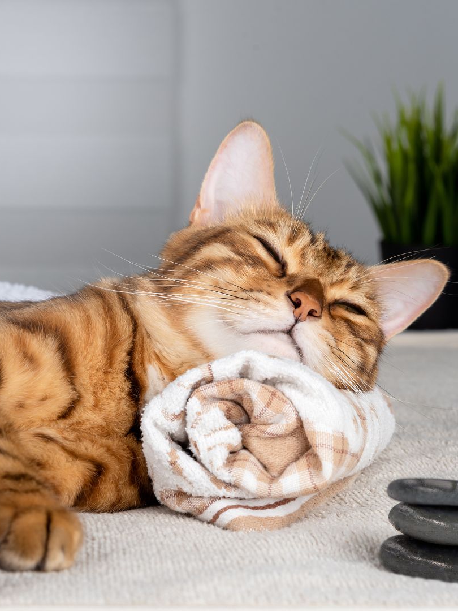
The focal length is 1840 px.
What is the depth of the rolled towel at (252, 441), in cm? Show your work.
Edge pixels: (141, 431), (394, 431)
Physical size ≈ 10.8 cm
Size in pixels = 394 - 141 = 253 px
Depth = focal length * physical size / size in pixels = 1840 * 10.8 / 253 = 78.5 cm
